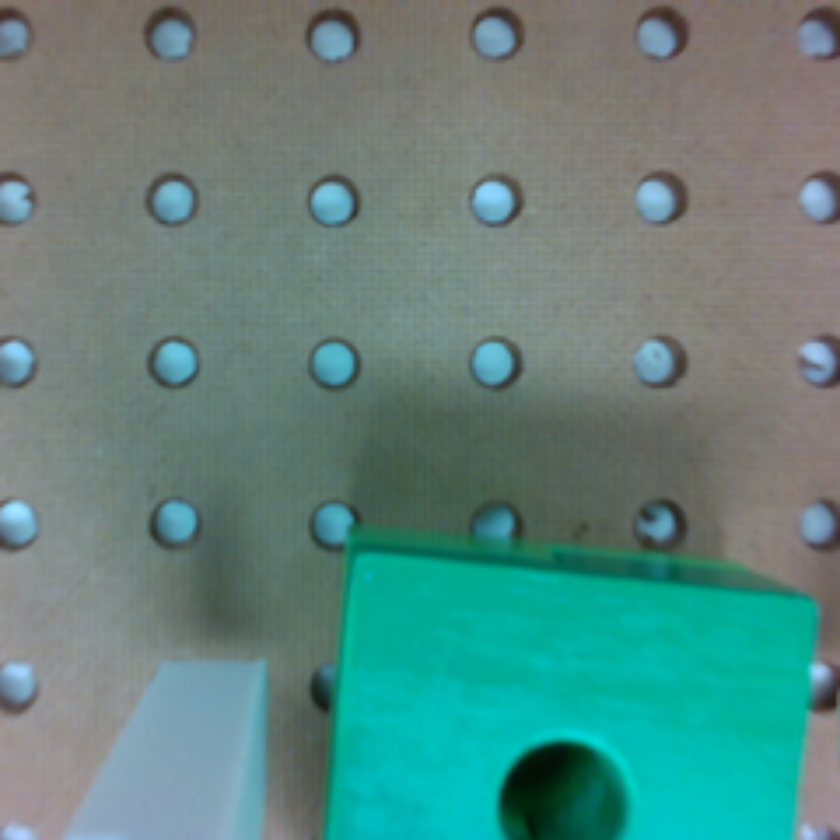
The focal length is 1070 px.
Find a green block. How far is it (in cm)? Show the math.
Position in the image: (533, 691)
Endpoints: (336, 683), (806, 723)
Apparent span = sqrt((806 - 336)**2 + (723 - 683)**2) = 472 px
Real span ~ 6.0 cm
Distance from the camera = focal length * real span / apparent span = 1070 * 6.0 / 472 = 13.6 cm
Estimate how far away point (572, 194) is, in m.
0.167
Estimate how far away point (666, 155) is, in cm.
16.7
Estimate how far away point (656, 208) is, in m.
0.170
